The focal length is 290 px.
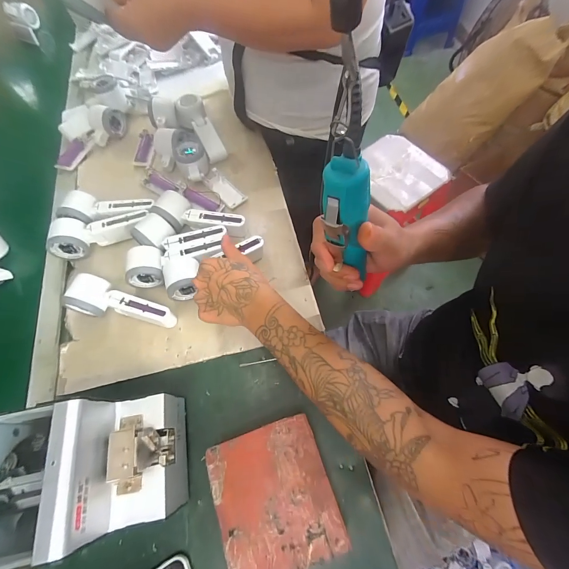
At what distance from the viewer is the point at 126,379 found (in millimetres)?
425

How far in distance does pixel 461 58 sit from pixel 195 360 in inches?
86.93

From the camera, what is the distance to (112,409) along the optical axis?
1.091 ft

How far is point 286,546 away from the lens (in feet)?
1.004

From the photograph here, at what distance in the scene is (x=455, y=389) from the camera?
1.293 feet

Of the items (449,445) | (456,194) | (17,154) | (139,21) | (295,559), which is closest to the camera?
(449,445)

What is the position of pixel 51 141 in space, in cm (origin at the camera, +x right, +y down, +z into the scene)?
(-130.5, -80.0, 161.4)

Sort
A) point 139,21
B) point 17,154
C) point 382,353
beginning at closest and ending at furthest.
point 139,21 → point 382,353 → point 17,154

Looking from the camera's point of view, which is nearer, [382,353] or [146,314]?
[146,314]

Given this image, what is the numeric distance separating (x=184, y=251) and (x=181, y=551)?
0.391 metres

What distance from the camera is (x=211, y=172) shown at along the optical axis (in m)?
0.585

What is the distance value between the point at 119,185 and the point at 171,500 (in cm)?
59.1

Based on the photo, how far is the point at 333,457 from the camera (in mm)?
375

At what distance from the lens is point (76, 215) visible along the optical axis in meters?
0.503

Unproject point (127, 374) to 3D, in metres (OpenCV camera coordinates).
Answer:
(-0.235, 0.134, 0.429)

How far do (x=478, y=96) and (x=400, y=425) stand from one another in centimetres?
142.2

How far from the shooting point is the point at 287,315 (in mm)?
347

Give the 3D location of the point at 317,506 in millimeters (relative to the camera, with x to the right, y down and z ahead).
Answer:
(37, 247, 321)

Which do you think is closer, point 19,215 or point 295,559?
point 295,559

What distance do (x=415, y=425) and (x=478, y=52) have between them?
1.472 meters

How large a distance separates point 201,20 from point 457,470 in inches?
22.67

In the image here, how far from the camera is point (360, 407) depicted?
0.283m

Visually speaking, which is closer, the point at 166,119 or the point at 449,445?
the point at 449,445
